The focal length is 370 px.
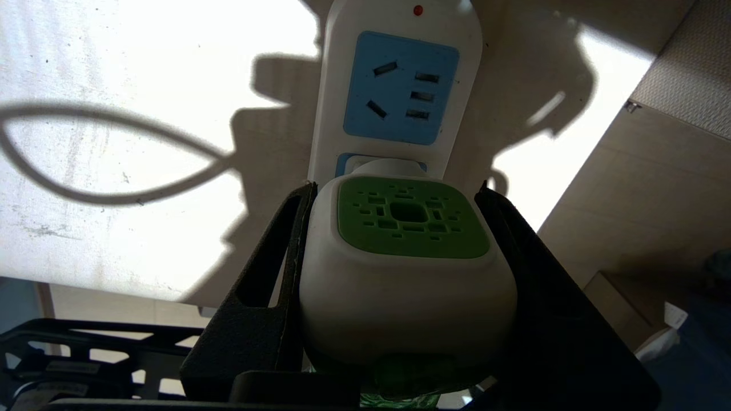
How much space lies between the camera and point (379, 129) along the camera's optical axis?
12.6 cm

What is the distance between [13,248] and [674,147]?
3.659ft

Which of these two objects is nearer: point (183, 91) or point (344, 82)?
point (344, 82)

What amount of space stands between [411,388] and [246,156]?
134mm

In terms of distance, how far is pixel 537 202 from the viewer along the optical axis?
19.2 cm

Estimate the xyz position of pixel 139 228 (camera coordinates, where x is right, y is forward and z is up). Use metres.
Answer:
(-0.117, 0.190, -0.010)

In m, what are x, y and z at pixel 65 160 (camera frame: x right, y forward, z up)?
(-0.136, 0.165, 0.022)

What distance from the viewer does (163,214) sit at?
186mm

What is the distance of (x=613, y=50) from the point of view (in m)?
0.150

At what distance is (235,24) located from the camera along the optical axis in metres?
0.140

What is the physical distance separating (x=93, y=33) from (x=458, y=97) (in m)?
0.137

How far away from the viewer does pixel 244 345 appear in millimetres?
67

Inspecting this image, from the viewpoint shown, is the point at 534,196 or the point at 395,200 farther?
the point at 534,196

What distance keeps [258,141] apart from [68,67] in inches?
3.00

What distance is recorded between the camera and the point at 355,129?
0.125 metres

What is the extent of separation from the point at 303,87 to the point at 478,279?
0.378 feet

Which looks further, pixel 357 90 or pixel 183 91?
pixel 183 91

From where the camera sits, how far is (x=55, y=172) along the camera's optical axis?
16.8 cm

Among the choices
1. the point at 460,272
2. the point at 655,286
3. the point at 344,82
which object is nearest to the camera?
the point at 460,272

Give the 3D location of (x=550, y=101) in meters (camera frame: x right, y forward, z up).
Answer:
(0.079, 0.161, 0.047)

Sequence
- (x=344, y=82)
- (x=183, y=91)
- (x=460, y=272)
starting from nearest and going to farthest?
(x=460, y=272)
(x=344, y=82)
(x=183, y=91)

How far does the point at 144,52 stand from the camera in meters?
0.143

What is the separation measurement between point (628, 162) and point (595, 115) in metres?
0.870
